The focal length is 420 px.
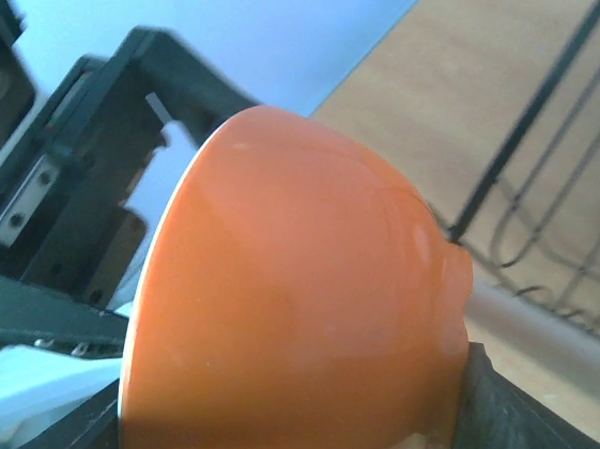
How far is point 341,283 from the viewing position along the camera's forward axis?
77mm

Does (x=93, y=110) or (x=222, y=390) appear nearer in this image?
(x=222, y=390)

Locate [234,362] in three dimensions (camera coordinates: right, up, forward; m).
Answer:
(-0.011, -0.023, 0.069)

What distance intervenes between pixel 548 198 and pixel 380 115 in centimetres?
22.7

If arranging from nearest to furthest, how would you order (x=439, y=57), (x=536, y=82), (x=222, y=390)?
(x=222, y=390) < (x=536, y=82) < (x=439, y=57)

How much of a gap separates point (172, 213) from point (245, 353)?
0.03m

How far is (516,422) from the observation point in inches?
2.47

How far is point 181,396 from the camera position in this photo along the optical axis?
2.67 inches

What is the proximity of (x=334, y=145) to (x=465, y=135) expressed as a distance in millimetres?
389

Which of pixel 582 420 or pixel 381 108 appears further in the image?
pixel 381 108

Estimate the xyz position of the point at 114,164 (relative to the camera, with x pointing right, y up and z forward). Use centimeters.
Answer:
(-8.4, 2.7, 19.1)

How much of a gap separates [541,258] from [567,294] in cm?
3.6

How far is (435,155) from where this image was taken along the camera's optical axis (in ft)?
1.48

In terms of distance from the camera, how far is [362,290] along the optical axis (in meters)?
0.08

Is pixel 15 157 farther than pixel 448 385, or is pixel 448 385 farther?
pixel 15 157

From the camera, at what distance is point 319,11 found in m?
0.58

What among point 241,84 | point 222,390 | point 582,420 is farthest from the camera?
point 241,84

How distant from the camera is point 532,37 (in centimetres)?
43.5

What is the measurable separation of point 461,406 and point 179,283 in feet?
0.20

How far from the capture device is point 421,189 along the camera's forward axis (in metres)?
0.44

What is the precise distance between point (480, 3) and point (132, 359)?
56.6 cm

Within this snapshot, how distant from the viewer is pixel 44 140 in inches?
6.69

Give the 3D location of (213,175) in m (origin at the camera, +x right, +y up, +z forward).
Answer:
(-0.016, 0.009, 0.078)
